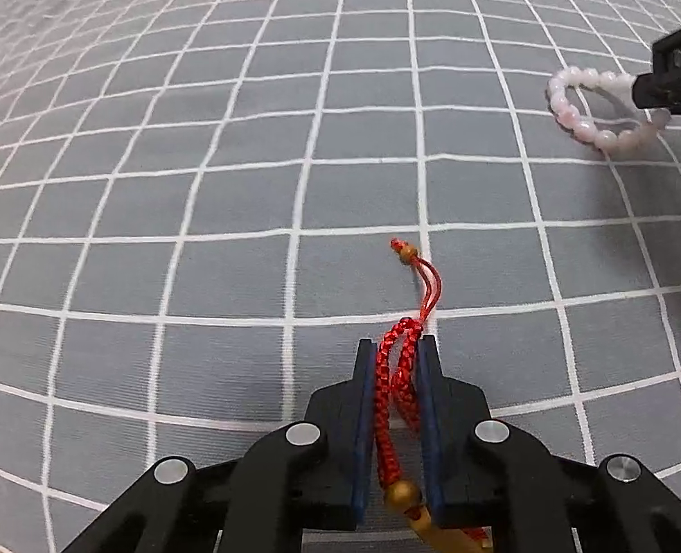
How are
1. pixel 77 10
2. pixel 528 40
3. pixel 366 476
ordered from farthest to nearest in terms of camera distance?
pixel 77 10 > pixel 528 40 > pixel 366 476

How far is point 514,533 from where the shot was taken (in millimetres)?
49

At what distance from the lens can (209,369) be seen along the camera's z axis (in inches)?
5.55

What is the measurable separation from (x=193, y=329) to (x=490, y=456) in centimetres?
11.4

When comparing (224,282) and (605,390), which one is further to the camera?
(224,282)

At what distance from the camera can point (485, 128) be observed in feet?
0.62

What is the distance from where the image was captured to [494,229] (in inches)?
6.33

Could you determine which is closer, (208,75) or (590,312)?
(590,312)

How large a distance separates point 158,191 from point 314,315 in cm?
9.7

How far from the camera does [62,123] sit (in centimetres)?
21.5

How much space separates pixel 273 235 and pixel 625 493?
5.67 inches

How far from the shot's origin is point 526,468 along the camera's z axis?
0.202 ft

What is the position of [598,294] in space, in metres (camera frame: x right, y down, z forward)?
(0.099, 0.008, 0.144)

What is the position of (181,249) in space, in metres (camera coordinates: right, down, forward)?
(-0.065, -0.010, 0.165)

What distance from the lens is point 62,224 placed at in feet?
0.57

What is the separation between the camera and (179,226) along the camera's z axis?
0.560 feet

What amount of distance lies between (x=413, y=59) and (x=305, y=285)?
0.15 metres

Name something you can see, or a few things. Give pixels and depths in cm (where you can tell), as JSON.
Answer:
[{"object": "pink bracelet", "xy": [578, 124]}, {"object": "red braided cord bracelet", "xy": [393, 394]}, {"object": "grey checked bedspread", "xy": [259, 88], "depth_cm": 21.4}]
